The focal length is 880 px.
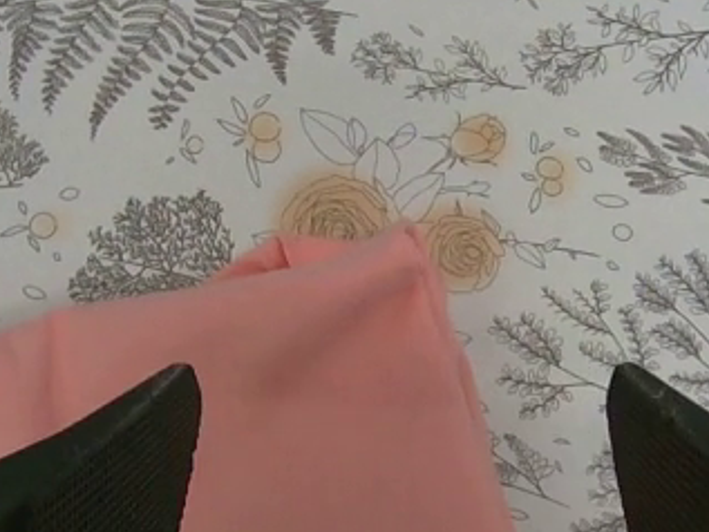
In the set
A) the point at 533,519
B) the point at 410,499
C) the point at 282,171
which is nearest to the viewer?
the point at 410,499

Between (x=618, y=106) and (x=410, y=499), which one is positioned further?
(x=618, y=106)

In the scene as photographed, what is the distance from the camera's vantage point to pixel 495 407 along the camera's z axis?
28.3 centimetres

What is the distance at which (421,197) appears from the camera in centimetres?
29.4

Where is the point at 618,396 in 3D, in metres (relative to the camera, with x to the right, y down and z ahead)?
(0.044, 0.022, 0.143)

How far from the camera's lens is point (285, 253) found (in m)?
0.279

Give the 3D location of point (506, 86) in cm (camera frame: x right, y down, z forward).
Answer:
(5.2, -6.1, 29.8)

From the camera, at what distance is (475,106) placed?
11.71 inches

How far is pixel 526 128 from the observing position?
11.63 inches

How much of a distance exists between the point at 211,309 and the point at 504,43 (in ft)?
0.444

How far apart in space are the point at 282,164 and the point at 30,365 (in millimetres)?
102

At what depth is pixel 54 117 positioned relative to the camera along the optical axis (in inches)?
12.04

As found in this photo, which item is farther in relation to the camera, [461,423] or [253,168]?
[253,168]

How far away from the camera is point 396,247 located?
26.3cm

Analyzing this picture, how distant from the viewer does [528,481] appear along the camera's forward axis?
0.916ft

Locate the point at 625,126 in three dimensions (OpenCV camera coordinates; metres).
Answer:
(0.092, -0.048, 0.293)

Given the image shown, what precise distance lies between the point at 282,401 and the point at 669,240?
0.451ft

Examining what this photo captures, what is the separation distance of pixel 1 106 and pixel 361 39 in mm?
125

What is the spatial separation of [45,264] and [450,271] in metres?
0.135

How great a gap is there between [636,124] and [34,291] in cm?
20.9

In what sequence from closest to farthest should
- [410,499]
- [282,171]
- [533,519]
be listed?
[410,499] < [533,519] < [282,171]

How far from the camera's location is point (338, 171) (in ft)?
0.975

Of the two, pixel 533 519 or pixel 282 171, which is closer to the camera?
pixel 533 519
